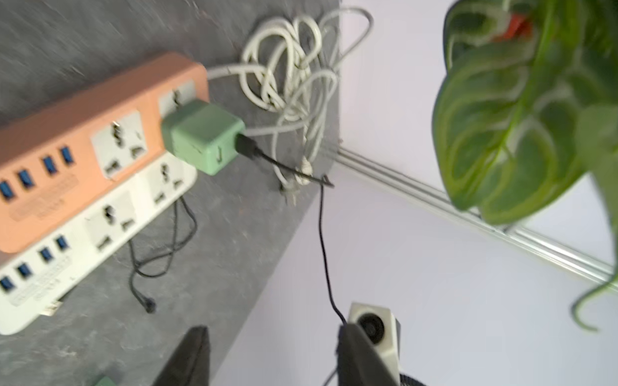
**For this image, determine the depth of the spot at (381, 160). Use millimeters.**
The spot at (381, 160) sits about 859 mm away.

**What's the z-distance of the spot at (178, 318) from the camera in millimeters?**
I'd say 431 mm.

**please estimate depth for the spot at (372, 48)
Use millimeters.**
Somewhere near 576 mm.

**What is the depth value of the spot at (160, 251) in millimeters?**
It's about 333 mm away.

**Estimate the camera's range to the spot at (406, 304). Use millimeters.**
The spot at (406, 304) sits about 785 mm away.

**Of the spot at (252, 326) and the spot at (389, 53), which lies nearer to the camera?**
I'd say the spot at (389, 53).

